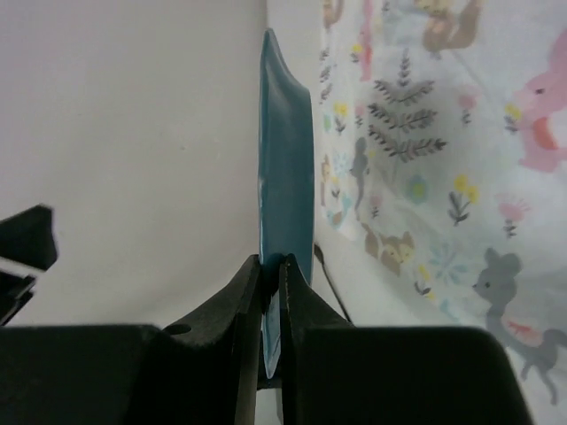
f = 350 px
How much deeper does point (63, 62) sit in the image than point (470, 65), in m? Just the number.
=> 0.344
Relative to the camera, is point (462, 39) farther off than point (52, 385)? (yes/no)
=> yes
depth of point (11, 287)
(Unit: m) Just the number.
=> 0.323
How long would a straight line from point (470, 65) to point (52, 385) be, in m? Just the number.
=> 0.274
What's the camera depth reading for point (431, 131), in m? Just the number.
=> 0.277
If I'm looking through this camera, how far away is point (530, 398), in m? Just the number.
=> 0.230
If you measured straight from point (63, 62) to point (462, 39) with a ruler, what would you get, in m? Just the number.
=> 0.613
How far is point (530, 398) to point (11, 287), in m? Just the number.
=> 0.432
